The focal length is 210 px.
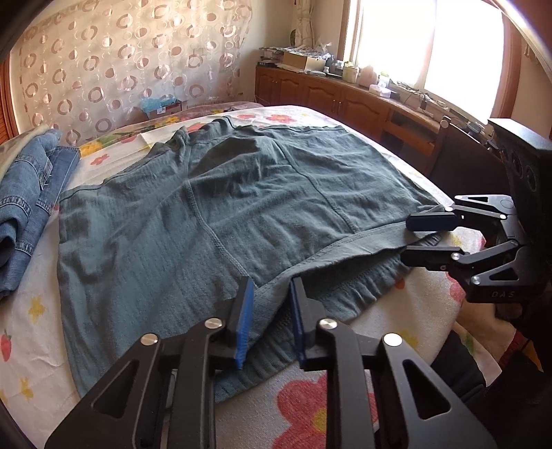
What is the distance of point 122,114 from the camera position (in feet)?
4.27

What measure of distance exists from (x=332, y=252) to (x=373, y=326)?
0.203ft

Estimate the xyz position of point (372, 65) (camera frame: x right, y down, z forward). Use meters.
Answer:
(0.757, -1.254, 1.082)

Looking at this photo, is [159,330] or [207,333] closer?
[207,333]

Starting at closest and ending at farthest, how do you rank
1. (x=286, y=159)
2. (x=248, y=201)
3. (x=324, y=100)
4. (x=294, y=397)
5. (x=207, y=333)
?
(x=207, y=333) < (x=294, y=397) < (x=248, y=201) < (x=286, y=159) < (x=324, y=100)

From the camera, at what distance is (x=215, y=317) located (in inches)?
3.16

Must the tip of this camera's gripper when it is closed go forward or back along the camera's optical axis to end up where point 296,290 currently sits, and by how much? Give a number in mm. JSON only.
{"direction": "back", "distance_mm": 30}

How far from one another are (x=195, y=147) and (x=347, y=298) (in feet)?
0.77

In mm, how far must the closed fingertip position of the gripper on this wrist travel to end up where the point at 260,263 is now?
22

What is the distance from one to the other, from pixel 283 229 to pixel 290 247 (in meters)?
0.02

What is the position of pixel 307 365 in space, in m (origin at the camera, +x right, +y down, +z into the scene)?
(0.013, 0.046, 0.064)

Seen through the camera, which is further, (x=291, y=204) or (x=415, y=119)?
(x=415, y=119)

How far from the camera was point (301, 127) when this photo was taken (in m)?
0.32

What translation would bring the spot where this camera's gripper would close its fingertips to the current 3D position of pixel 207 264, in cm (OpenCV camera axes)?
(-4.3, -1.4, 1.1)

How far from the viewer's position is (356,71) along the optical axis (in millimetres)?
1229

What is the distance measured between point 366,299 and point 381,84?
1.68 m

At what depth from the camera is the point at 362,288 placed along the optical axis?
140 mm

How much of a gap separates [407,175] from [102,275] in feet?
1.26

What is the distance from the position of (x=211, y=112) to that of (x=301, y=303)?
136.5cm

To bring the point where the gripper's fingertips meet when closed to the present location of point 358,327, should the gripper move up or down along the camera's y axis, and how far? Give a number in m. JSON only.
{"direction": "down", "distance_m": 0.027}

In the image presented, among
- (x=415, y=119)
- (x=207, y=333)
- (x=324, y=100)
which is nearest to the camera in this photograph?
(x=207, y=333)

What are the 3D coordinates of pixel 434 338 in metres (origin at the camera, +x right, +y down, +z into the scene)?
(0.127, 0.081, 0.114)

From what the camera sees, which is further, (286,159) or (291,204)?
(286,159)

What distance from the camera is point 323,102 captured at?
1.36 m

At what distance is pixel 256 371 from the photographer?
0.10 meters

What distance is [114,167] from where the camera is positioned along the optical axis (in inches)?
9.07

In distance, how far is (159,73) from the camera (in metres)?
1.26
